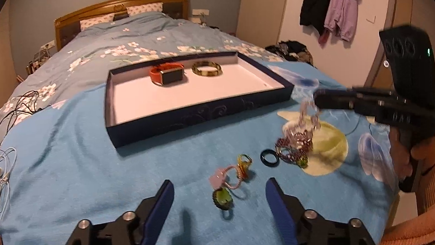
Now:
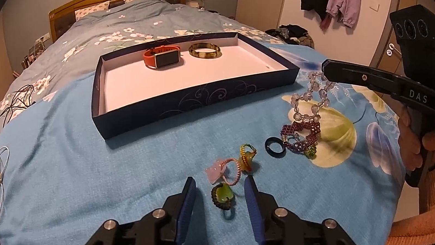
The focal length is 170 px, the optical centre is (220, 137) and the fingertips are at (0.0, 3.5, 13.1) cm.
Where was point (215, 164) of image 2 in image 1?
[217, 172]
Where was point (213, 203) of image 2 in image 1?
[214, 204]
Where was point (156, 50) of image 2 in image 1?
[161, 67]
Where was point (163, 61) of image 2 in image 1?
[168, 78]
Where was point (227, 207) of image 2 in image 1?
[226, 208]
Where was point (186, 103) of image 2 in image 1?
[190, 118]
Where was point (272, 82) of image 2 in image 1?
[268, 99]
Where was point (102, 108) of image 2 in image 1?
[113, 119]
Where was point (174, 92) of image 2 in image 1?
[179, 108]
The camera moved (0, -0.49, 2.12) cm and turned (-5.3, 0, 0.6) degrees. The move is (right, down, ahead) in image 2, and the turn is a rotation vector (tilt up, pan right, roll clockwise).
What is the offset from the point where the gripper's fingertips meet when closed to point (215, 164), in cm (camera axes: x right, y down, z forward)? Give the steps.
Same point in image 1: (217, 172)
Lens distortion: small
With the camera's turn undone = (217, 172) rotated by (5.3, 0, -0.6) degrees = (217, 156)
Parallax in y = 156 - 164 = -8 px, too small to triangulate
Depth ≈ 14.3 cm
Right of the camera = (x - centre x) · depth / focal length = (215 - 220) · 14.3 / 170 = -0.4 cm
Down from the camera = (y - centre y) · depth / focal length = (164 - 137) · 14.3 / 170 = 2.3 cm
From the fingertips = (right, down, depth) - fingertips = (-0.4, 2.3, 14.3) - (0.0, 3.5, 13.1) = (-0.4, -1.2, 1.2) cm
If I closed now, would that point be between the fingertips? no
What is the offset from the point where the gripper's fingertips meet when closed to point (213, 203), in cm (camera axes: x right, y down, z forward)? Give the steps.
Same point in image 1: (214, 204)
Lens distortion: too large to triangulate
Depth ≈ 12.3 cm
Right of the camera ≈ -0.5 cm
Down from the camera ≈ 5.0 cm
From the fingertips = (right, down, depth) - fingertips = (-0.5, 5.0, 12.3) - (0.0, 3.5, 13.1) = (-0.5, 1.5, -0.8) cm
If I closed now, would that point be between the fingertips? maybe
